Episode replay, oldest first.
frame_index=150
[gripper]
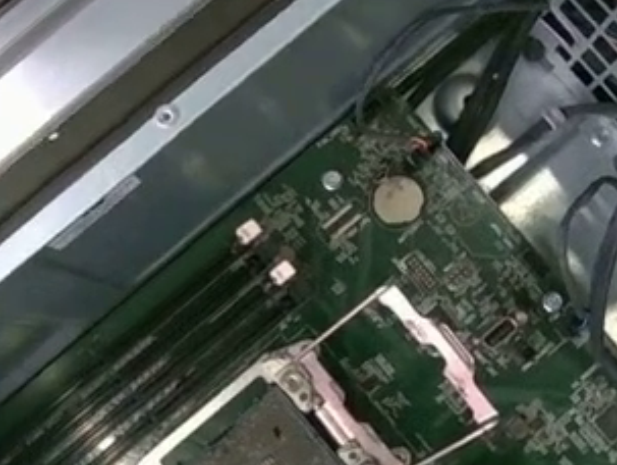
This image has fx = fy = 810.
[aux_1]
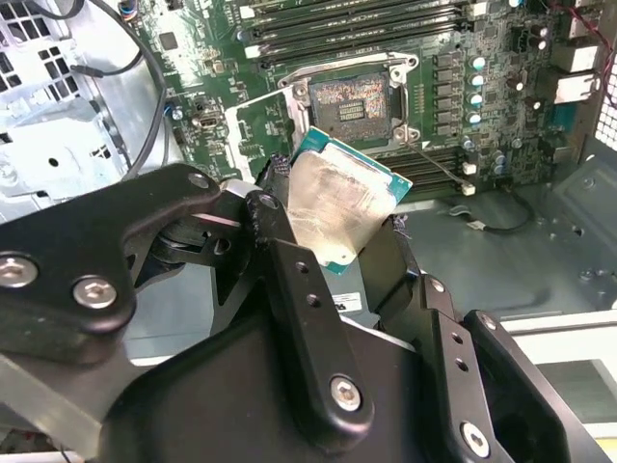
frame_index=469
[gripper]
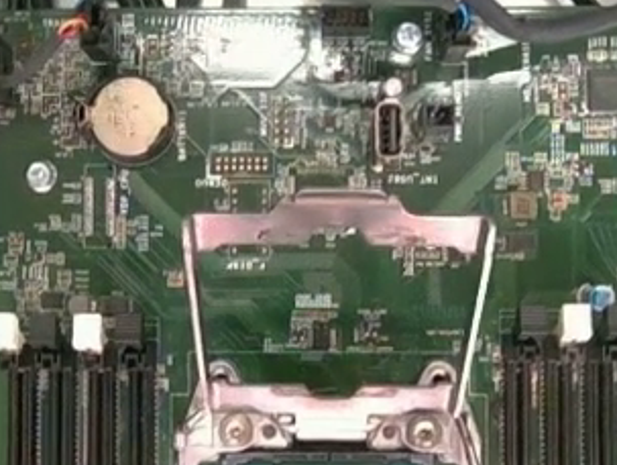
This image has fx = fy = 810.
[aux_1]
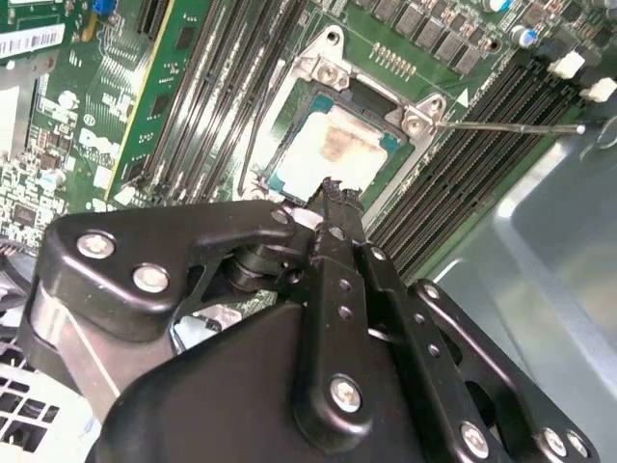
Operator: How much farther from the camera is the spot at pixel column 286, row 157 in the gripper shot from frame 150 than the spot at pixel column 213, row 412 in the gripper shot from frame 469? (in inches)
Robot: 5.1
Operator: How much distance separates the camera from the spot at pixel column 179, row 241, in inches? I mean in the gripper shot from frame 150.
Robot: 12.6
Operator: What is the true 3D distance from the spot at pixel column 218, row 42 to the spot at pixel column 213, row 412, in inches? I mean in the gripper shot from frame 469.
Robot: 3.7
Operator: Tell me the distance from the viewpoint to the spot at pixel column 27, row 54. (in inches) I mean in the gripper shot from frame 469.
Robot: 8.3
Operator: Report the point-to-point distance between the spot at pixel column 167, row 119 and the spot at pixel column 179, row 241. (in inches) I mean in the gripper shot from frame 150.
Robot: 5.7
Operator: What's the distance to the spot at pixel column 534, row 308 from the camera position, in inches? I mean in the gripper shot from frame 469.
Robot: 7.5
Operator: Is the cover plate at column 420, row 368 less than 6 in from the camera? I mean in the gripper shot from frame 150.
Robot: nope
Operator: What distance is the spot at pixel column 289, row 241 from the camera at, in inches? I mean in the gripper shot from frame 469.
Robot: 8.0
